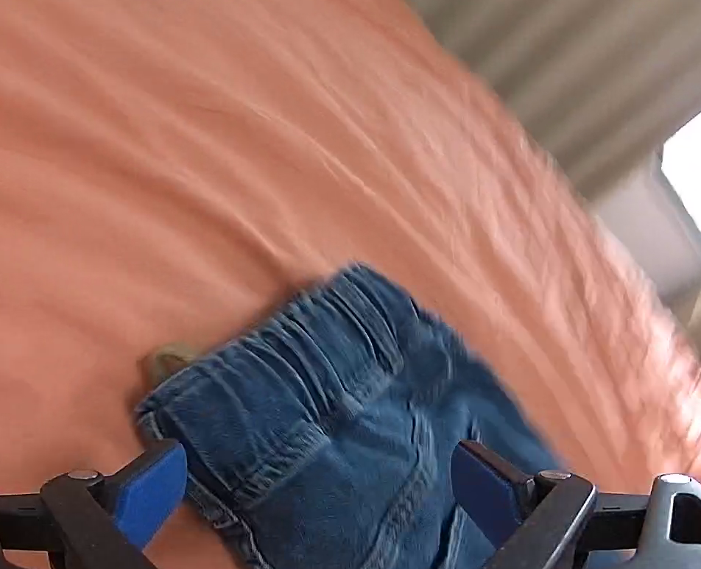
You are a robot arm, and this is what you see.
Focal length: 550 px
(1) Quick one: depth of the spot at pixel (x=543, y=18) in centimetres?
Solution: 130.9cm
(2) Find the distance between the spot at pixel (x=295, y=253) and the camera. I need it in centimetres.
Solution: 30.1cm
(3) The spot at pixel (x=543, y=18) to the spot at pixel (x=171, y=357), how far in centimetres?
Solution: 146.7cm
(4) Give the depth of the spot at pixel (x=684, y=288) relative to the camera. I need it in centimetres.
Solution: 173.6cm
